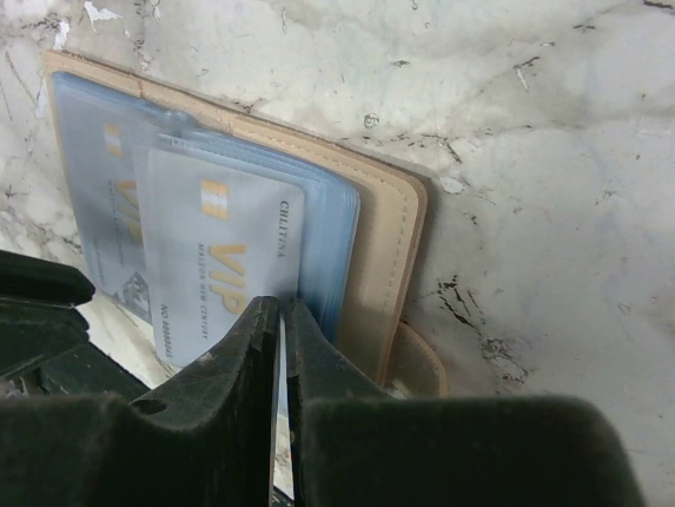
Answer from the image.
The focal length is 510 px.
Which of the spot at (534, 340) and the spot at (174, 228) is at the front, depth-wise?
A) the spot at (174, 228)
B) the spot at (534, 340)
B
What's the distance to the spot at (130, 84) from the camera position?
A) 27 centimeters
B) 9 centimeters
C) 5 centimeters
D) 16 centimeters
D
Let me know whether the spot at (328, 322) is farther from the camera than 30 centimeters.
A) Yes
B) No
B
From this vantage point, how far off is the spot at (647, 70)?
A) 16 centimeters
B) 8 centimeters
B
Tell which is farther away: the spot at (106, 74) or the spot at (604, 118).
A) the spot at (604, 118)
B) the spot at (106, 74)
B
